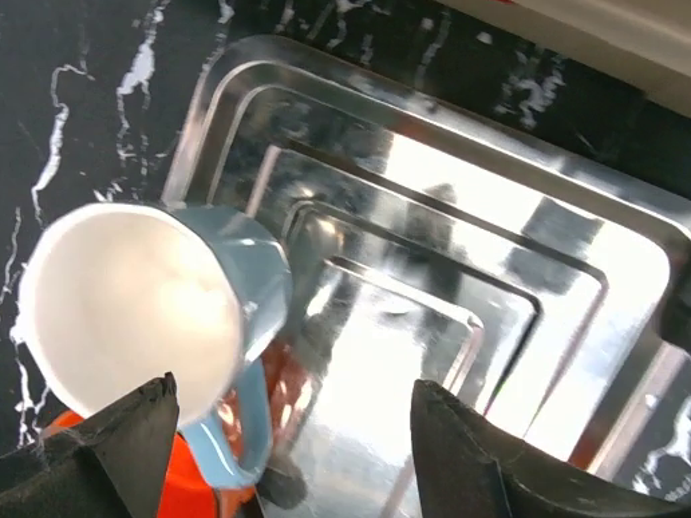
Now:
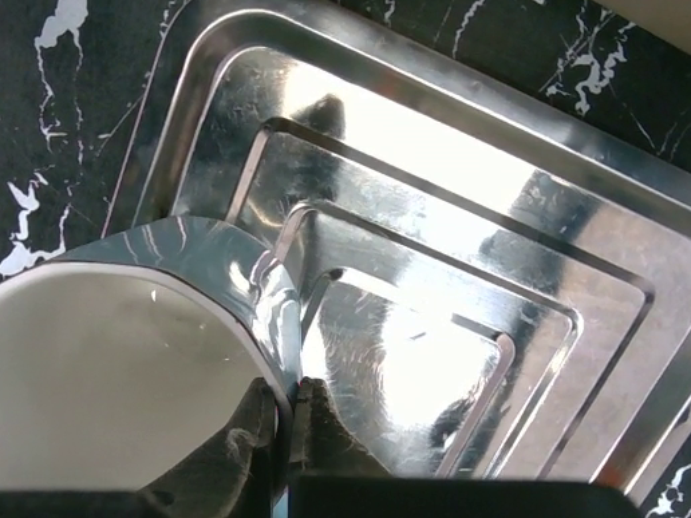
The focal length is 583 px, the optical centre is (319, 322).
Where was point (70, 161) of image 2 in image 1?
[137, 174]
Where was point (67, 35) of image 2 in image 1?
[139, 85]
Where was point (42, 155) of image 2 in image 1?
[118, 170]
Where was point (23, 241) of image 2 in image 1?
hidden
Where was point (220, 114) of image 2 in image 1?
[241, 137]
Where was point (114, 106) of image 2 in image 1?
[168, 133]
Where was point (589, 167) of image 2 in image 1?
[535, 171]
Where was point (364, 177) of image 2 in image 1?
[352, 183]
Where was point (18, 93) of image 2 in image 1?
[105, 126]
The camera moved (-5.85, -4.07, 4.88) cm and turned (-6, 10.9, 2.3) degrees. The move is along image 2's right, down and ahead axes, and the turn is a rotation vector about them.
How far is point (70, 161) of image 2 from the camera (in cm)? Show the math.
In image 1: (137, 174)
Lens distortion: small
Corrected for the turn = (137, 174) rotated by (6, -10.9, -2.3) degrees = (-11, 102)
Disparity in x = -11 - 70 = -81 px
Pixels from centre = -11 - 319 = -330 px
Depth = (focal length × move right - pixels from centre × move ahead) / disparity = (583 × (-5.85) - (-330) × 4.88) / (-81) = (-3410.55 - (-1610.4)) / (-81) = -1800.15 / (-81) = 22.2 cm
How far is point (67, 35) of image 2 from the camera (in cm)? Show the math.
In image 1: (139, 85)
Lens distortion: small
Corrected for the turn = (139, 85) rotated by (6, -10.9, -2.3) degrees = (-18, -4)
Disparity in x = -18 - 67 = -85 px
Pixels from centre = -18 - 319 = -337 px
Depth = (focal length × move right - pixels from centre × move ahead) / disparity = (583 × (-5.85) - (-337) × 4.88) / (-85) = (-3410.55 - (-1644.56)) / (-85) = -1765.99 / (-85) = 20.8 cm
